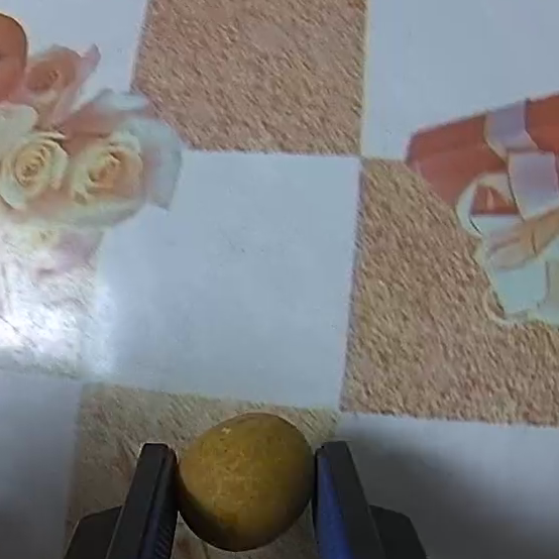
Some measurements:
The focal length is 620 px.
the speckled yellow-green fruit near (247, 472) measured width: 24 mm.
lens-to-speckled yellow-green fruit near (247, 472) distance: 107 mm.
